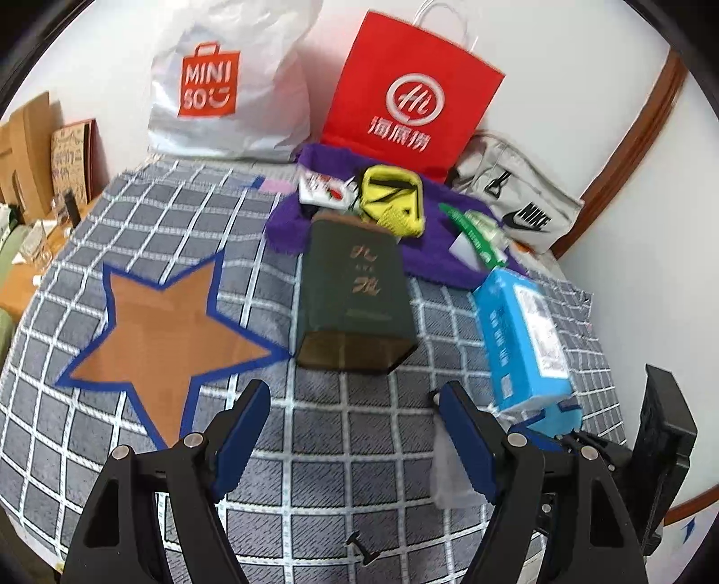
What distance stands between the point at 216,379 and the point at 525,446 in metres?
0.191

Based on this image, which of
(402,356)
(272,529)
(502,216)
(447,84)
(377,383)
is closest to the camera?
(272,529)

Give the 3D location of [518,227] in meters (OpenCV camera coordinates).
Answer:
(0.333, -0.172, 0.474)

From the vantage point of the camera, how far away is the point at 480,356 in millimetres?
284

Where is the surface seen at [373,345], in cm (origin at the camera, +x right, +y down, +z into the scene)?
(1.2, 2.2, 18.4)

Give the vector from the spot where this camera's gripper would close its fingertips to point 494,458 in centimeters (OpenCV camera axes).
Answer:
(4.0, 0.7, -6.7)

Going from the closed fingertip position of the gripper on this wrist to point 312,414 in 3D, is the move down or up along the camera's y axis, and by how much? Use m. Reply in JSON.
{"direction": "down", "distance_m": 0.040}

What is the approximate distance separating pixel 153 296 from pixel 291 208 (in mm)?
154

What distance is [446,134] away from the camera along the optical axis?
358 mm

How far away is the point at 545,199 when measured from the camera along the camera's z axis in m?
0.434

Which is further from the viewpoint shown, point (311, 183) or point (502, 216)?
point (502, 216)

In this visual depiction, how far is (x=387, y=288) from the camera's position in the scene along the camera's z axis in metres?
0.200

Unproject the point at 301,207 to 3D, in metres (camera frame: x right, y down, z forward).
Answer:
(-0.055, -0.108, 0.266)

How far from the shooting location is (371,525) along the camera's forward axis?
0.156m

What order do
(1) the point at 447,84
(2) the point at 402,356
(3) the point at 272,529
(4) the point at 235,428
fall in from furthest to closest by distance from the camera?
(1) the point at 447,84 > (2) the point at 402,356 > (3) the point at 272,529 > (4) the point at 235,428

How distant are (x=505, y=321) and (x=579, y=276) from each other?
0.608 metres

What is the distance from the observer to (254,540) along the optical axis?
12.5 centimetres

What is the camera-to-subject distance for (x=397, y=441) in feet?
0.660

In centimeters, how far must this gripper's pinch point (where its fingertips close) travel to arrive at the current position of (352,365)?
8.2

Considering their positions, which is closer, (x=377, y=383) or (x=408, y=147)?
(x=377, y=383)

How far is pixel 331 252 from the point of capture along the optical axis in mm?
203

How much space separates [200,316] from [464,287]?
0.288 metres

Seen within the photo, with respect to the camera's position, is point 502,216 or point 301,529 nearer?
point 301,529

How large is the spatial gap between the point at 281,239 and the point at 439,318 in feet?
0.606

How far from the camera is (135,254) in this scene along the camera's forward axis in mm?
203

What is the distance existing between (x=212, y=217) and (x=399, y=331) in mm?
234

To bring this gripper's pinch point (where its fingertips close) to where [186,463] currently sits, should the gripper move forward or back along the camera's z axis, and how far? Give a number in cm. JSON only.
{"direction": "back", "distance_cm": 7.5}
